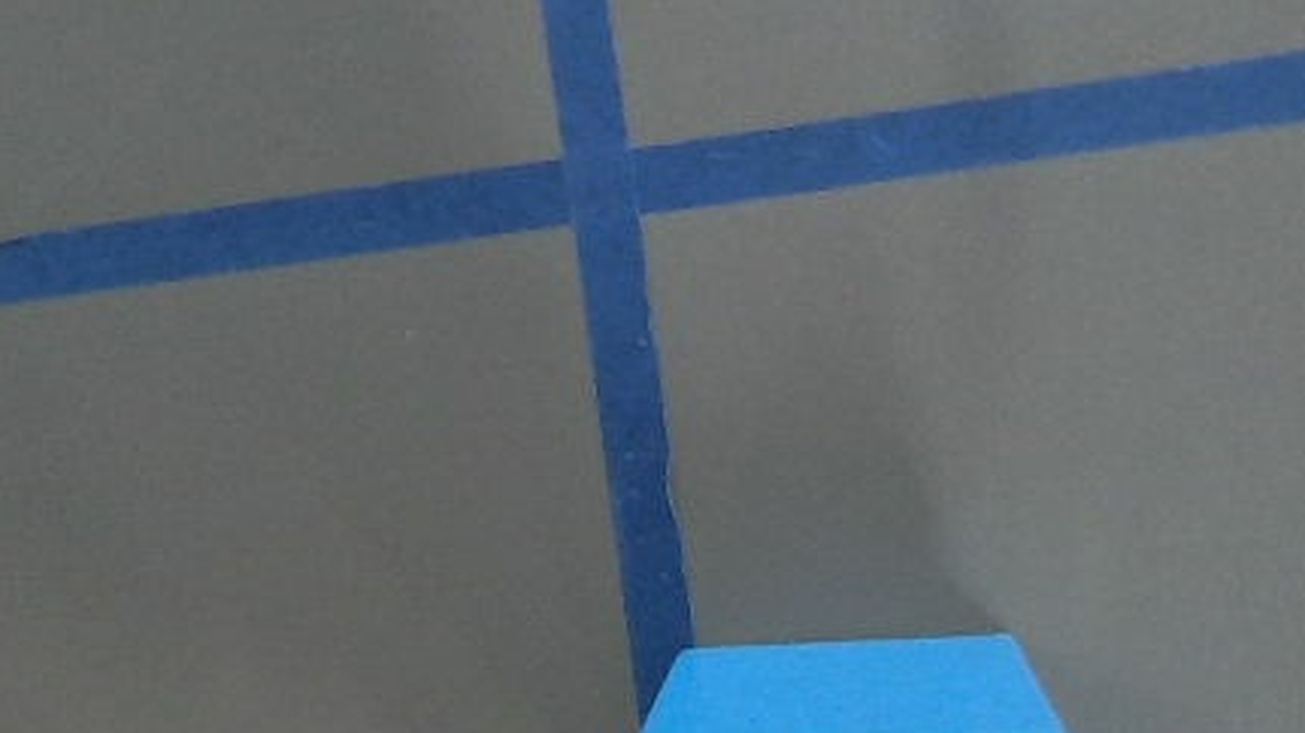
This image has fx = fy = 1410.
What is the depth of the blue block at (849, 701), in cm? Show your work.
True size ≈ 5.1 cm
Edges: (659, 697), (1053, 706)
Apparent size = √((1053 - 659)² + (706 - 697)²) = 394 px
Distance = focal length · true size / apparent size = 1410 · 5.1 / 394 = 18.3 cm
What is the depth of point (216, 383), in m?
0.22
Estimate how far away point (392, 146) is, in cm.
21.3
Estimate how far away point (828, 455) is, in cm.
21.1
